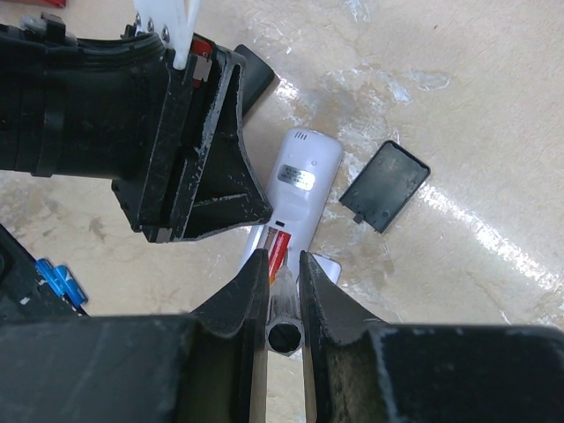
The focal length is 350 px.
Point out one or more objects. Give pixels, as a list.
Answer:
- thin clear-handled probe (283, 295)

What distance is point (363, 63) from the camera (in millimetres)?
252

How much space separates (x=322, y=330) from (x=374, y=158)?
199mm

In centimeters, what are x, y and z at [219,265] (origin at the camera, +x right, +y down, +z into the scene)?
(-5.6, 4.0, 28.3)

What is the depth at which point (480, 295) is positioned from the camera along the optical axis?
23.2 centimetres

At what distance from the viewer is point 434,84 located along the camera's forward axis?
9.42 inches

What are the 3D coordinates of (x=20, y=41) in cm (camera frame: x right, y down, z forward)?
(-9.3, -6.1, 11.9)

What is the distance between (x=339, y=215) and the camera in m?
0.257

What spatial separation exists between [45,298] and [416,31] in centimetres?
39.4

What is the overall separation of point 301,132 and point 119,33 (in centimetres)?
20.3

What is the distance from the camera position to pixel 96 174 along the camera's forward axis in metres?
0.156

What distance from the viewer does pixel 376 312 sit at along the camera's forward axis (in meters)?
0.250

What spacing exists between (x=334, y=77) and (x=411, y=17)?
6.7 centimetres

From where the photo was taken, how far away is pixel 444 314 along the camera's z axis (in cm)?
23.8

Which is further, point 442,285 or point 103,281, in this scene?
point 103,281

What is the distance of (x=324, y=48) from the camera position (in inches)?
10.23

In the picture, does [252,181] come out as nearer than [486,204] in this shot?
Yes

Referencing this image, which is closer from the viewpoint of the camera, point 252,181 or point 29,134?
point 29,134
